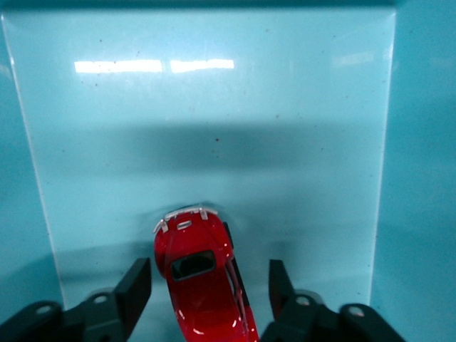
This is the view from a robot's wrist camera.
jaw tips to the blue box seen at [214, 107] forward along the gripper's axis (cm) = 1
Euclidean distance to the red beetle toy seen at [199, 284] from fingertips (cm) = 2
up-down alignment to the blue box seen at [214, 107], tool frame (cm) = up 10
